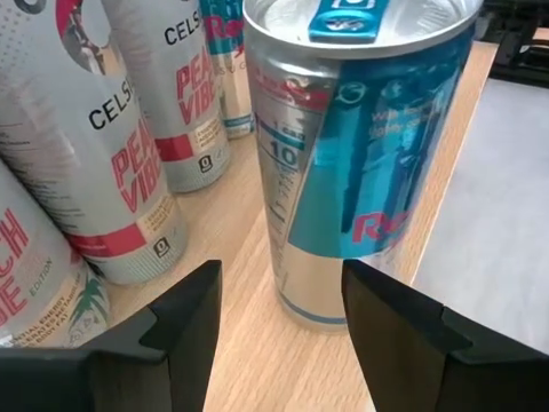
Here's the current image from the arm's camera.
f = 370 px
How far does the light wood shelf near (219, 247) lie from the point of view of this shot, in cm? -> 20.3 centimeters
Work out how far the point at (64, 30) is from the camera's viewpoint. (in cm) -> 10.1 centimeters
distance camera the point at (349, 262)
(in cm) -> 10.5 centimeters
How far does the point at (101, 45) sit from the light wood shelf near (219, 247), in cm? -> 11.9 centimeters
